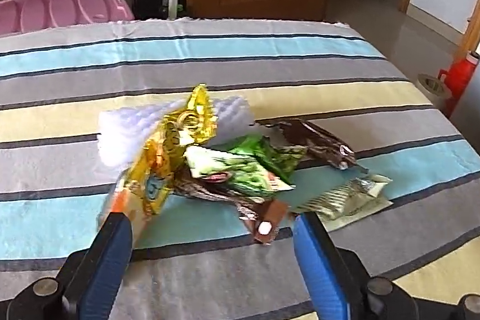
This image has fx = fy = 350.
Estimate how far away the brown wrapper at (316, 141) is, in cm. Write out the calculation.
Real size: about 6.8 cm
Edges: (277, 121), (356, 163)
Size in the image = sqrt((356 - 277)^2 + (163 - 121)^2) = 89 px
Distance = focal length * real size / size in the image = 350 * 6.8 / 89 = 26.7 cm
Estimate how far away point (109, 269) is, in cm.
8.8
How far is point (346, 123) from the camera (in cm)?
29.8
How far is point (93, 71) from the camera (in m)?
0.321
